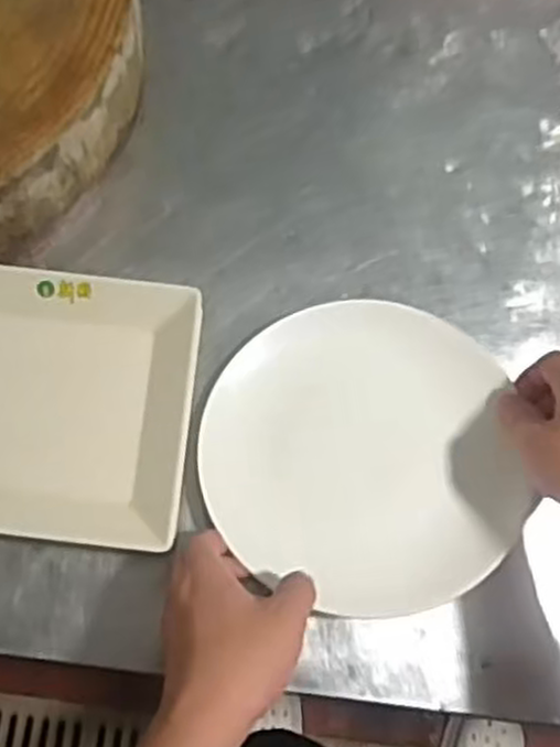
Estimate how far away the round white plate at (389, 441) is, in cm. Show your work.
Opposite edges: (199, 488), (533, 488)
Physical size ~ 23.4 cm
Apparent size = 533 - 199 = 334 px
Focal length ~ 860 px
Depth = focal length * physical size / apparent size = 860 * 23.4 / 334 = 60.3 cm
